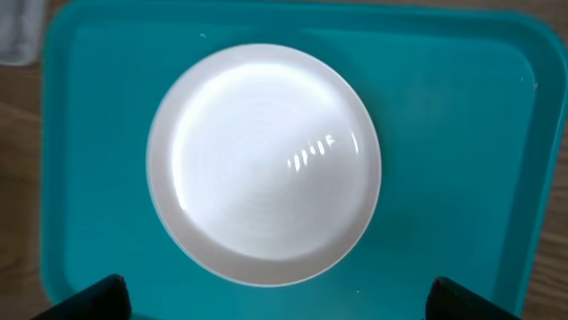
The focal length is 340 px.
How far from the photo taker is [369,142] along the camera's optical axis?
253 millimetres

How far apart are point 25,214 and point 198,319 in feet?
0.713

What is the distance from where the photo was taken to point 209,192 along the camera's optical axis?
29.0 centimetres

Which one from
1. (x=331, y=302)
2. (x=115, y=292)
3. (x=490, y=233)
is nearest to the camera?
(x=115, y=292)

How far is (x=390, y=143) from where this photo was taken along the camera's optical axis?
25.9cm

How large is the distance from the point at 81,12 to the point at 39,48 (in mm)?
66

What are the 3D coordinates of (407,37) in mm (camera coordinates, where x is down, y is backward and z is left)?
(-89, -250, -90)

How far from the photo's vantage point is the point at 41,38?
0.322m

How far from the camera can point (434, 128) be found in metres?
0.251

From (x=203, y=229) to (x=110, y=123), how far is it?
0.133m

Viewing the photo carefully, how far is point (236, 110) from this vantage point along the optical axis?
0.915 ft

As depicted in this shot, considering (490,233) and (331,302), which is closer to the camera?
(490,233)

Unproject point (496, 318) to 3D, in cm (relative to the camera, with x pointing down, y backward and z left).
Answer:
(3.2, -6.8, -4.3)

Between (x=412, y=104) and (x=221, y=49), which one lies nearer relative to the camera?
(x=412, y=104)

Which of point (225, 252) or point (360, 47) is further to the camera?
point (225, 252)

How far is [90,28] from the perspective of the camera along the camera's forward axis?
0.308m

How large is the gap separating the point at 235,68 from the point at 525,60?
0.206 m

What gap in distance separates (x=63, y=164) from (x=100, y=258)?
10.0 cm

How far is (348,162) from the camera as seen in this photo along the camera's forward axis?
0.857ft

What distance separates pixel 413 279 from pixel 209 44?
25.1 cm

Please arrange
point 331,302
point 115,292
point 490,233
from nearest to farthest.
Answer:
point 115,292, point 490,233, point 331,302

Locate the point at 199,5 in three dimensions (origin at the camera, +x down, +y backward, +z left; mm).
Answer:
(-127, -280, 70)

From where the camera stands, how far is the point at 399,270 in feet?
0.870
